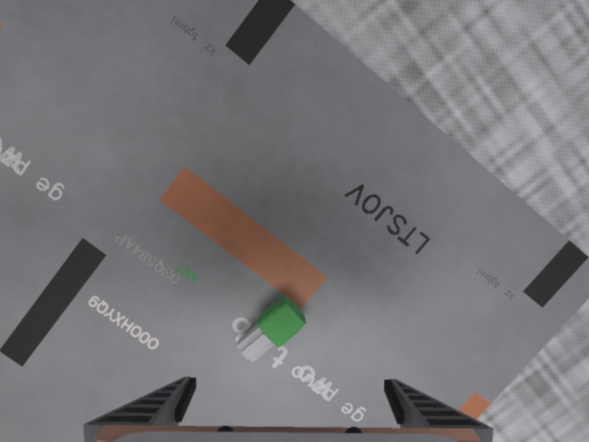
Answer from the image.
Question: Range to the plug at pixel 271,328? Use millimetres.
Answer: 195 millimetres

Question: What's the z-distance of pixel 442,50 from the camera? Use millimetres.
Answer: 189 millimetres

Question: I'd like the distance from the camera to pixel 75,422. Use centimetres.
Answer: 21.5 centimetres

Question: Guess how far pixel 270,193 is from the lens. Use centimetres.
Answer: 19.7 centimetres

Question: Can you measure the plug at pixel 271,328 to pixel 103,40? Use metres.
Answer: 0.153 metres

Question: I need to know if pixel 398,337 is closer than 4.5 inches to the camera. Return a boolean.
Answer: false

